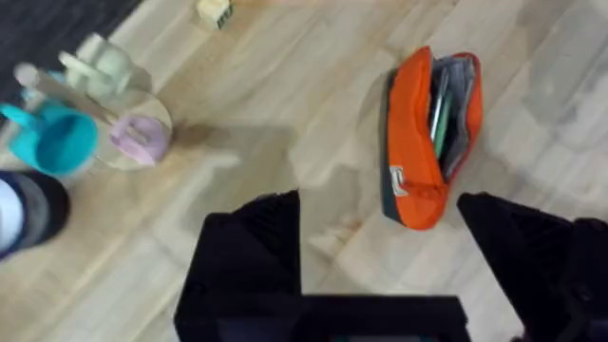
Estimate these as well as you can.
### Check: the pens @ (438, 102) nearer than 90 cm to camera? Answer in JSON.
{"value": true}

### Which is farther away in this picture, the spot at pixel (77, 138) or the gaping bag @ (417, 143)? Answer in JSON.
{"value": "gaping bag @ (417, 143)"}

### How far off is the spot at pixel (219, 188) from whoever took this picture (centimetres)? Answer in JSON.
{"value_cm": 44.8}

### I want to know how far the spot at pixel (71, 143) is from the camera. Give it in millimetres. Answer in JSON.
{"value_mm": 300}

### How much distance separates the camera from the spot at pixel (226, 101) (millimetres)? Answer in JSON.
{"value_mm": 450}

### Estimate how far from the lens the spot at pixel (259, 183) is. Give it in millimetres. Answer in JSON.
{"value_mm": 455}

